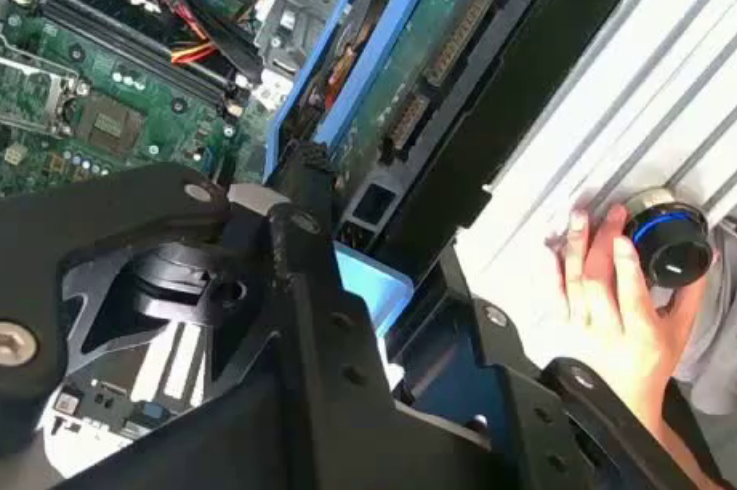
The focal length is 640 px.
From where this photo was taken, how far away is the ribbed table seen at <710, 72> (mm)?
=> 442
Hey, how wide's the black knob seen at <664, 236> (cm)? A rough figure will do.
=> 5
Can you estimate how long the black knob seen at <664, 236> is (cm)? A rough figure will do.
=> 8
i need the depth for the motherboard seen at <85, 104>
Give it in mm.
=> 443
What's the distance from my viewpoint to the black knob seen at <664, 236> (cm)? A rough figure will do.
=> 46
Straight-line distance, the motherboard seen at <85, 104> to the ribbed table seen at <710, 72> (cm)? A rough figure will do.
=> 44
